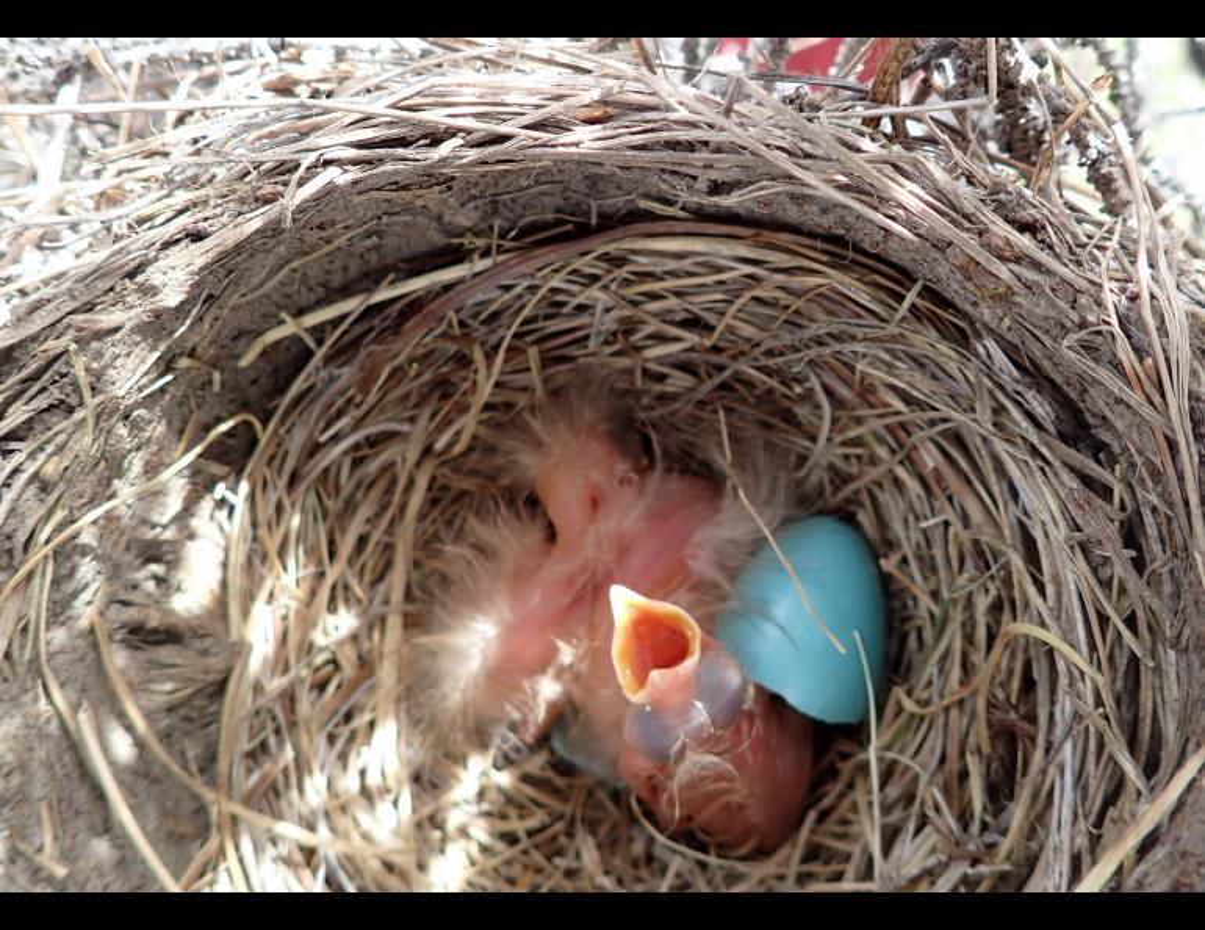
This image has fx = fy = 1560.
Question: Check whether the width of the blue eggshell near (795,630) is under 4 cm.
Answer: yes

